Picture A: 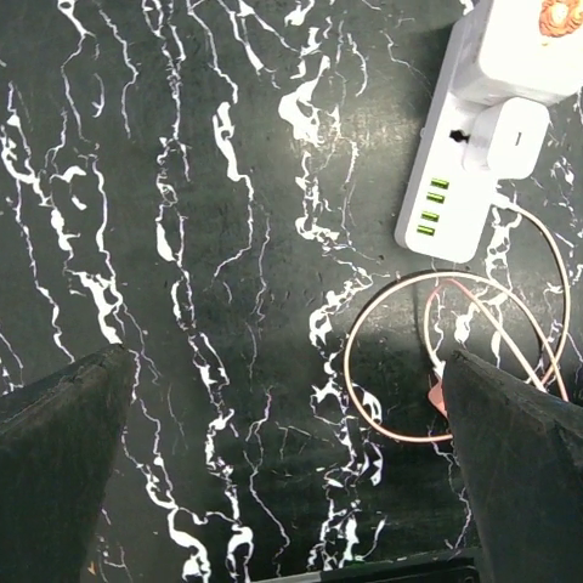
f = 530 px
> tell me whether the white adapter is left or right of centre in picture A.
Right
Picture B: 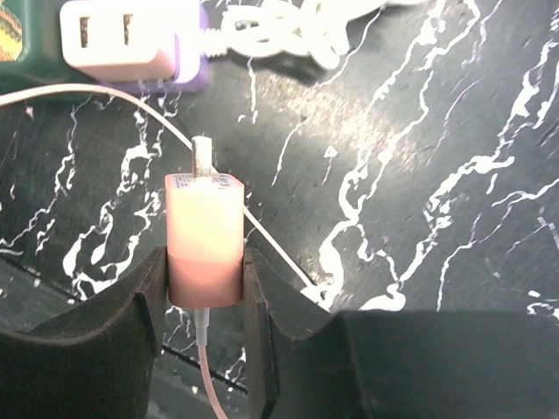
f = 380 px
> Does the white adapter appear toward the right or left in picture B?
Left
